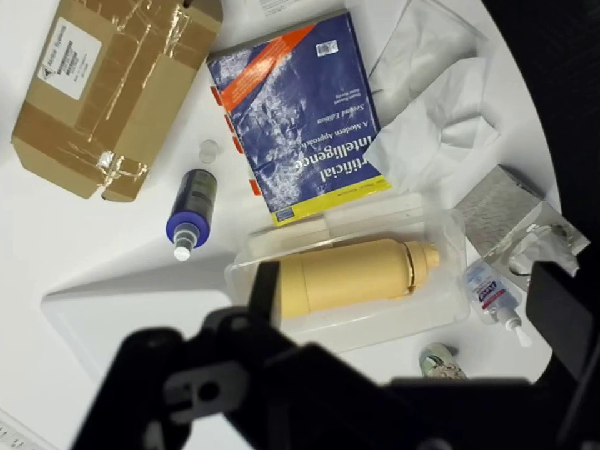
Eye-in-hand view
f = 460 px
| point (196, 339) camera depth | 11.8 centimeters |
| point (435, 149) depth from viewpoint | 64.2 centimeters |
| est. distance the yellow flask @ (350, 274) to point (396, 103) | 25.6 centimeters |
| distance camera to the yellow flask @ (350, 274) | 68.1 centimeters |
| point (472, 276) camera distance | 75.8 centimeters |
